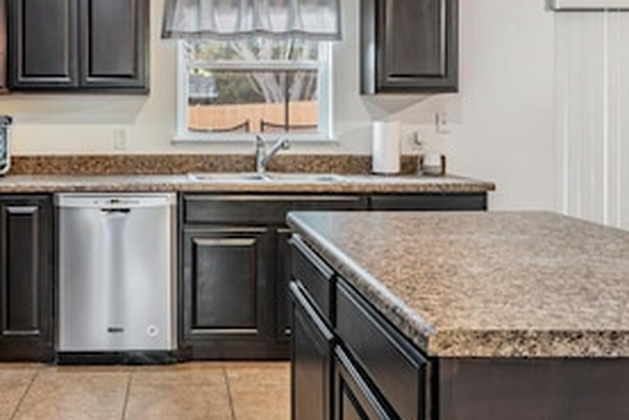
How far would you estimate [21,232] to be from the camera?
10.1 feet

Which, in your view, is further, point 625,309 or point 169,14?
point 169,14

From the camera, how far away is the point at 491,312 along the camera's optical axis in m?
1.14

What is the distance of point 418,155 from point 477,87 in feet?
1.81

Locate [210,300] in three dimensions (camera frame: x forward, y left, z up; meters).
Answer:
(3.35, 0.55, -0.45)

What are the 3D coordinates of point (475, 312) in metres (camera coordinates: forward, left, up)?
(1.13, -0.24, -0.15)

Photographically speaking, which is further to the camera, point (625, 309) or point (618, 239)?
point (618, 239)

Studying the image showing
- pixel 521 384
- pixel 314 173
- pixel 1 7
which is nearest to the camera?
pixel 521 384

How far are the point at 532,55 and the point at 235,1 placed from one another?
5.99 feet

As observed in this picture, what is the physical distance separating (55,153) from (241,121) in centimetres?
114

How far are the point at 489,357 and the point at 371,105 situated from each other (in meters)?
3.11

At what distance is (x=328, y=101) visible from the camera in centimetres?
400

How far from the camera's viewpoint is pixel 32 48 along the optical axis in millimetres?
3277

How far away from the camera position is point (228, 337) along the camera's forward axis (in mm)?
3387

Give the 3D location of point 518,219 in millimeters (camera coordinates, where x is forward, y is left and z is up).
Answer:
(2251, -615, -14)

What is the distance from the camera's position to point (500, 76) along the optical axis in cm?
419

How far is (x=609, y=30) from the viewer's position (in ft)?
13.9

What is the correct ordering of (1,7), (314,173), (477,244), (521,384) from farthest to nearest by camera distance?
(314,173) → (1,7) → (477,244) → (521,384)

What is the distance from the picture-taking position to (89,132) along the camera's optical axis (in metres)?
3.71

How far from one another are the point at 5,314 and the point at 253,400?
1.29 metres

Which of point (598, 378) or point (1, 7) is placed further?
point (1, 7)

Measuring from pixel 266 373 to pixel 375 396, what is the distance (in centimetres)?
202

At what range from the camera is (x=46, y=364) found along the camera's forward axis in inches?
126
